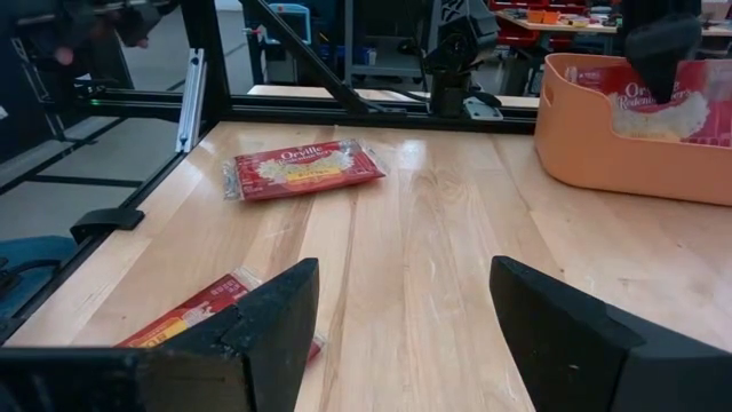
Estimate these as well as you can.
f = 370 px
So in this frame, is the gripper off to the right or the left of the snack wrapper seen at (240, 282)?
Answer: right
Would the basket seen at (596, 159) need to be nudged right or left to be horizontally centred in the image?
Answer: left
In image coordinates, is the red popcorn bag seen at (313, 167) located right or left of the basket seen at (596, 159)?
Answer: left
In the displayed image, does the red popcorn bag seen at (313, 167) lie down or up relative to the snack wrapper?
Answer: up
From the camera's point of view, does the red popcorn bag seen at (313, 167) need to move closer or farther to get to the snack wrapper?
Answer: closer
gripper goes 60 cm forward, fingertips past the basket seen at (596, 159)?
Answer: Yes
